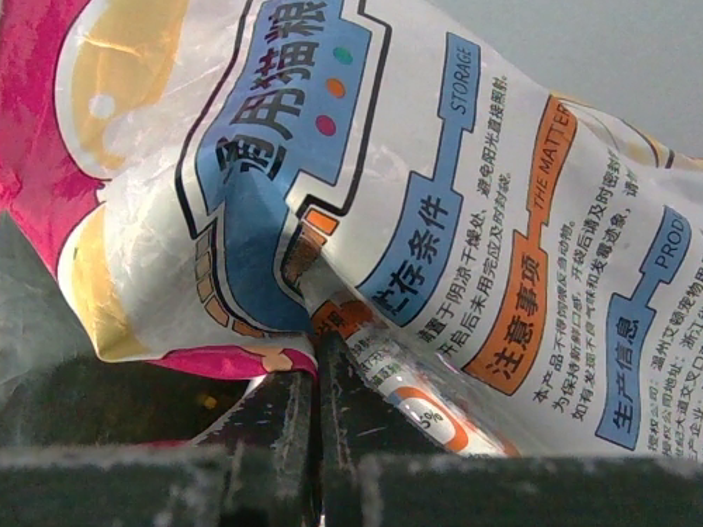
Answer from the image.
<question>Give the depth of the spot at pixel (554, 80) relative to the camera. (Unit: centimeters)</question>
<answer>Around 32.5 cm</answer>
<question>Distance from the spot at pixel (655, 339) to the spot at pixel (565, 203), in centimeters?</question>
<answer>Around 4.2 cm</answer>
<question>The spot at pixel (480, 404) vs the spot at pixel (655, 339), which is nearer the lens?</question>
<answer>The spot at pixel (480, 404)</answer>
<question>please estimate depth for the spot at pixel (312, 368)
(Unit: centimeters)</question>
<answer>Around 11.8 cm</answer>
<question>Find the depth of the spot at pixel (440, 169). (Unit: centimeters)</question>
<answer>Around 11.9 cm</answer>
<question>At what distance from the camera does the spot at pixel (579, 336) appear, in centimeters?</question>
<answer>Around 13.4 cm</answer>
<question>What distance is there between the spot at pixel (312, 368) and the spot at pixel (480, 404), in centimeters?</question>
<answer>Around 3.5 cm</answer>
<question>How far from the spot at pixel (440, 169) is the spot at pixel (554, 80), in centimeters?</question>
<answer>Around 23.8 cm</answer>
